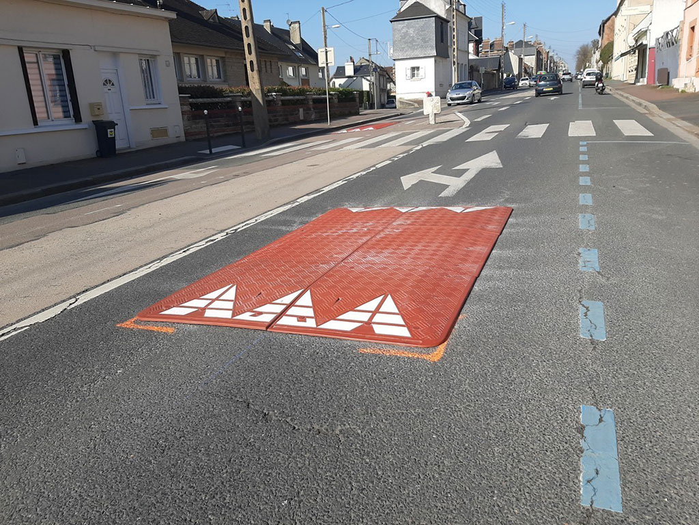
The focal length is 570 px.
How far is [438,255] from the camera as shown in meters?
5.36

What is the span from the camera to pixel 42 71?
16.5 metres

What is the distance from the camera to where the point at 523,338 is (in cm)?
363

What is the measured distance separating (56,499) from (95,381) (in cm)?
108

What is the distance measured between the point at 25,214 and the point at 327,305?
7908 millimetres

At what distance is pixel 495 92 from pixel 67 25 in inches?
2511

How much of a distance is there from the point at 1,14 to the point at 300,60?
36726 mm

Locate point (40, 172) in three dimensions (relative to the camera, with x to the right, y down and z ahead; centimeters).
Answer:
(-815, -237, 1502)

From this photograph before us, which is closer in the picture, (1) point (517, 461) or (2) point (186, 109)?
(1) point (517, 461)

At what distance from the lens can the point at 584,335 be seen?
3.61 meters

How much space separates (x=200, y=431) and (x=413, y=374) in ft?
3.93

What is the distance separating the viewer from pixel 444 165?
11414mm

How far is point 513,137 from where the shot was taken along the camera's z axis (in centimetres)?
1553

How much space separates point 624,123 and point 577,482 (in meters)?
17.3

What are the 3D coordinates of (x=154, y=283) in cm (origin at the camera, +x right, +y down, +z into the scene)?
(-179, 19, 523)

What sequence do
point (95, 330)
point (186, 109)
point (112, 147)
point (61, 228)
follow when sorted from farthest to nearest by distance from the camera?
point (186, 109) > point (112, 147) > point (61, 228) > point (95, 330)

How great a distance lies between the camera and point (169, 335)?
399cm

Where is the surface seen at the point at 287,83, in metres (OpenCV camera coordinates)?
(-5.29, -15.28, 48.72)

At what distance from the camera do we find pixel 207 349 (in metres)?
3.72

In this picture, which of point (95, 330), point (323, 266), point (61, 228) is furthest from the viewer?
point (61, 228)

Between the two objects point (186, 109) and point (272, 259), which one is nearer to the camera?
point (272, 259)

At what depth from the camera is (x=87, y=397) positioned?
3.25m
